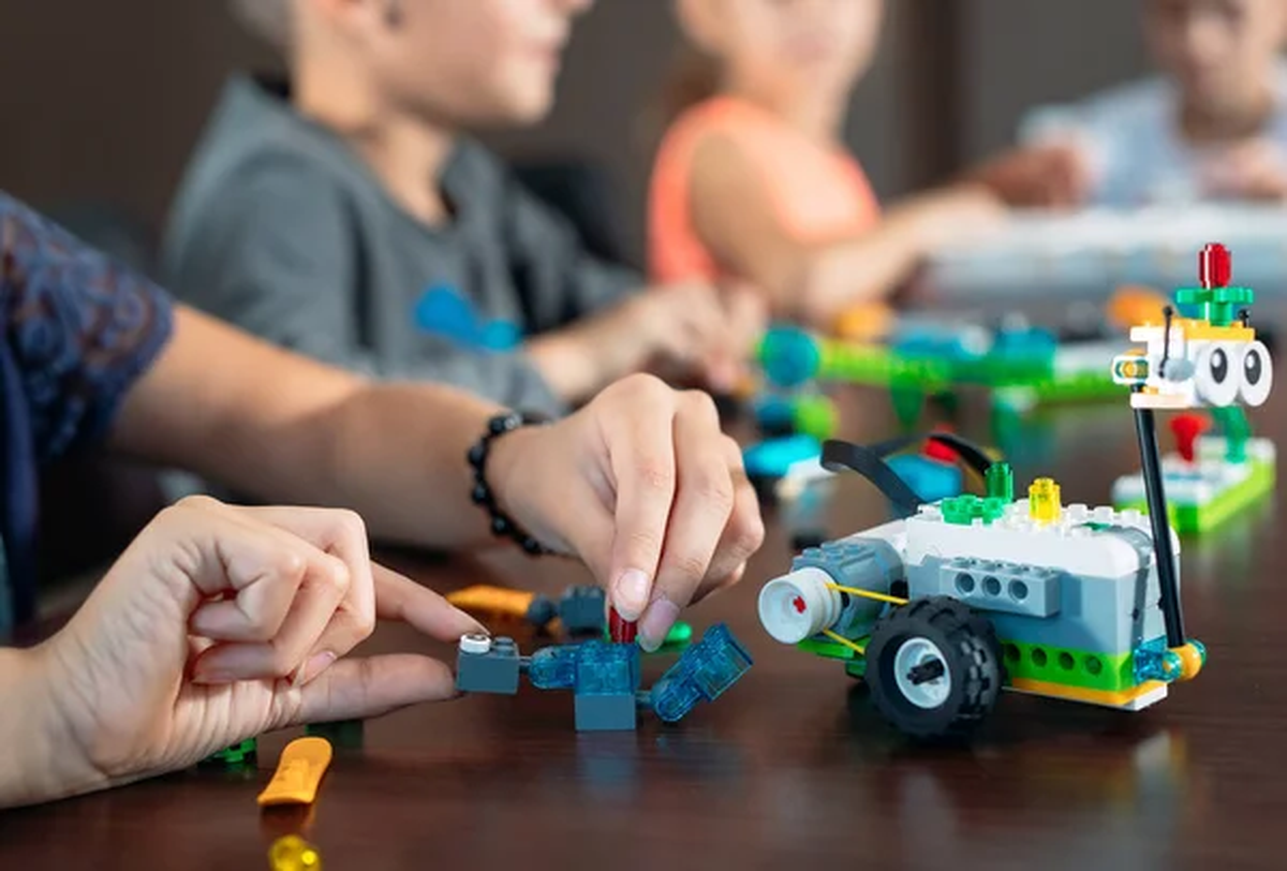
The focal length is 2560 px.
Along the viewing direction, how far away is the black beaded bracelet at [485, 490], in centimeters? About 80.3 cm
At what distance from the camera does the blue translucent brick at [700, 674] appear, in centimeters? About 62.8 cm
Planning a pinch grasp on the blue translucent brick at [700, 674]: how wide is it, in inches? About 0.5 in
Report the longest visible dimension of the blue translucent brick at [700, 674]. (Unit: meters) About 0.027 m
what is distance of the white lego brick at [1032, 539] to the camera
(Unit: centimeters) About 60.2 cm
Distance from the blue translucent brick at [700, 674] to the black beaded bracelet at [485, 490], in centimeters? About 19.1 cm
